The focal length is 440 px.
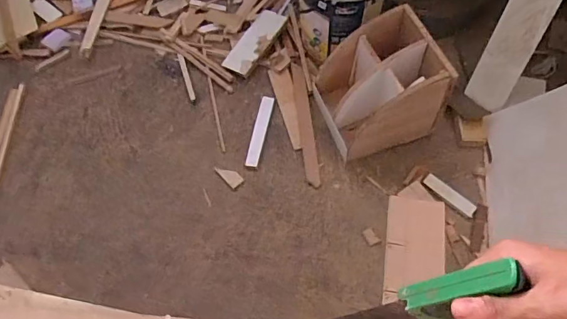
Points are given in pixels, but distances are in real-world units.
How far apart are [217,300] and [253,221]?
0.252 m

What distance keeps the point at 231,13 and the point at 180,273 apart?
96.5 cm

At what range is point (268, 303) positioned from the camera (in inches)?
50.82

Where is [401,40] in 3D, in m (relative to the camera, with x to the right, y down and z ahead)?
(0.348, -0.352, 1.300)

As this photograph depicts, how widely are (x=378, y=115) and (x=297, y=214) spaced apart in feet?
1.282

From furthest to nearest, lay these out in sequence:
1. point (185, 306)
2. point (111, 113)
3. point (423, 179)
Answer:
point (111, 113) > point (423, 179) > point (185, 306)

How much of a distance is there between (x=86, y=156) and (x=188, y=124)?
1.135ft

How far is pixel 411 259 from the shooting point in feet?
1.807

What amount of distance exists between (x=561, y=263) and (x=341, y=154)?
113.4 centimetres

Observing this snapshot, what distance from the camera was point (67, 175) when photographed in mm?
1424

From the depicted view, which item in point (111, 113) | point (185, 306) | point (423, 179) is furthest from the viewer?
point (111, 113)

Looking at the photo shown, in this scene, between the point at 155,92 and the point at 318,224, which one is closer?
the point at 318,224

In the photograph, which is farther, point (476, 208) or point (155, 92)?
point (155, 92)

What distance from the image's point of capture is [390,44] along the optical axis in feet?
4.305

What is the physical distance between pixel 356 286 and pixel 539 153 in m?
0.708

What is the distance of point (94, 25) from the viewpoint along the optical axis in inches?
64.17

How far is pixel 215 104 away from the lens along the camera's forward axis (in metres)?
1.531

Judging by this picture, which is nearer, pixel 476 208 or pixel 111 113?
pixel 476 208

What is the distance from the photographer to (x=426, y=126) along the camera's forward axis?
1.411 metres

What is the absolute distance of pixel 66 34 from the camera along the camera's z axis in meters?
1.632

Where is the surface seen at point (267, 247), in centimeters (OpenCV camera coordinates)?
(-4.8, 26.7, 133.8)

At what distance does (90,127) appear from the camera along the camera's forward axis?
1502 mm

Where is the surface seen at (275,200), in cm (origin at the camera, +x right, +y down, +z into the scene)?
(-2.5, 12.9, 138.2)
